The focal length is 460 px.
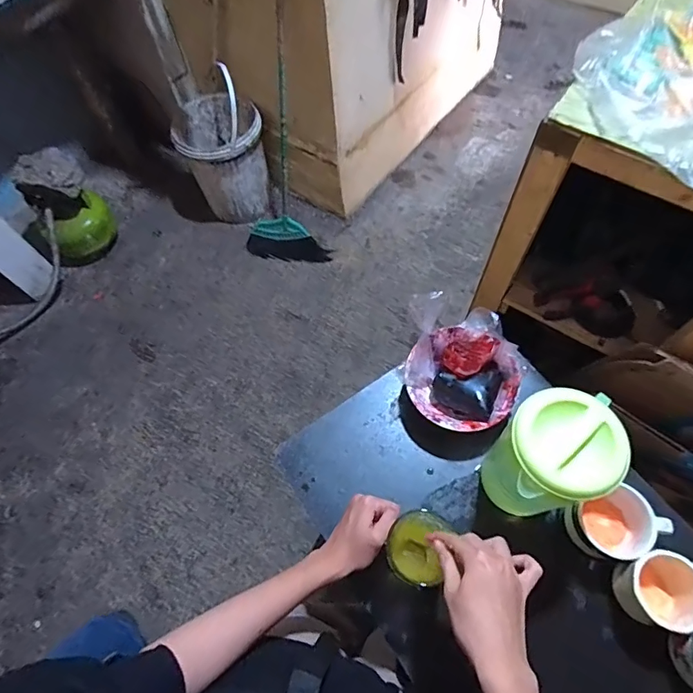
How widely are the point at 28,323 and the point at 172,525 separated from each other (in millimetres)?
874

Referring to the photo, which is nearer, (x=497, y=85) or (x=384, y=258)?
(x=384, y=258)

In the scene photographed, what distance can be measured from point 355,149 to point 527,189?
3.780 ft

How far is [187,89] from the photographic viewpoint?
69.24 inches

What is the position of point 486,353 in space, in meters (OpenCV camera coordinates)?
(0.197, 0.010, 0.639)

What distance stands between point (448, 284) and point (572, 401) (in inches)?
45.78

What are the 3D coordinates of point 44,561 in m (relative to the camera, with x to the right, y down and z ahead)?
(-0.821, 0.586, 1.250)

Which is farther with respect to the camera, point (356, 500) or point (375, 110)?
point (375, 110)

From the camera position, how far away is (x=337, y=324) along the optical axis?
5.064 feet

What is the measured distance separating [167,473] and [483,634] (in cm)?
117.5

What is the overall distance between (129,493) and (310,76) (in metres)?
1.361

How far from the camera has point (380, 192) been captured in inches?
71.64

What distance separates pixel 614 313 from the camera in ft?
2.427

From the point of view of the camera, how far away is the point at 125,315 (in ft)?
5.329

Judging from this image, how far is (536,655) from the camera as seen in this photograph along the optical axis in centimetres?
54.9

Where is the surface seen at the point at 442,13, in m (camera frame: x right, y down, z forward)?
(0.334, -1.160, 1.584)

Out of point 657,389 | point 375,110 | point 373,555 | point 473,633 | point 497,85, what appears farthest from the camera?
point 497,85

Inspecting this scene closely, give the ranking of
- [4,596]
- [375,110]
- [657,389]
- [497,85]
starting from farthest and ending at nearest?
[497,85] → [375,110] → [4,596] → [657,389]

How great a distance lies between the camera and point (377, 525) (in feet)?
1.664

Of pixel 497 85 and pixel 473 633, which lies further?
pixel 497 85

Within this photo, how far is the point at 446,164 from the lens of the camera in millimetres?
1870

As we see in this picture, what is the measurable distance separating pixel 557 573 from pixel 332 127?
143.0 centimetres

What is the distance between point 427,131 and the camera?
191.1 cm
